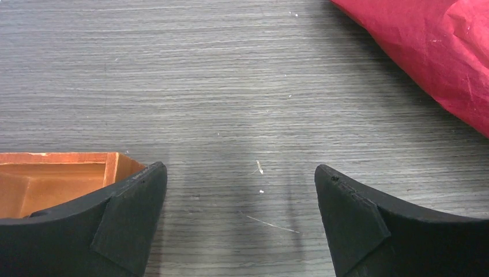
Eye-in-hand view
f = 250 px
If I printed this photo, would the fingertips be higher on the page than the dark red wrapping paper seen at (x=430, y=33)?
No.
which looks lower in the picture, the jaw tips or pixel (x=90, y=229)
In the picture, pixel (x=90, y=229) appears lower than the jaw tips.
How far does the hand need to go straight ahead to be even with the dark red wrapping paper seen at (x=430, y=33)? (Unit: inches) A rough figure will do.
Roughly 2 inches ahead of the tips.
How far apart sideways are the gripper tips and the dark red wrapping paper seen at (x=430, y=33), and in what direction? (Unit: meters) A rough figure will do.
Best guess: 0.11 meters to the right.
